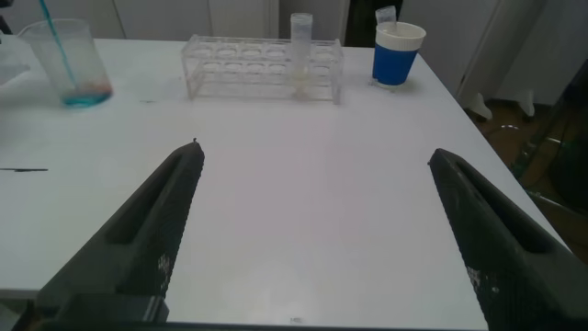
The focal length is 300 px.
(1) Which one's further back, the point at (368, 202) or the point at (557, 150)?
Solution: the point at (557, 150)
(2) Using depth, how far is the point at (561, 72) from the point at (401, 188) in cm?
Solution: around 201.4 centimeters
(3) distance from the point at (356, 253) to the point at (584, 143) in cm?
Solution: around 152.2 centimeters
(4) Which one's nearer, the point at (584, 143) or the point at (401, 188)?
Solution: the point at (401, 188)
